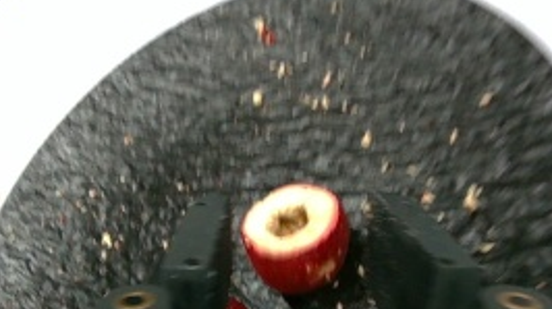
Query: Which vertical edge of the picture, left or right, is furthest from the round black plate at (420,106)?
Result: Left.
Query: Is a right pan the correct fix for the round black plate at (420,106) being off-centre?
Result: Yes.
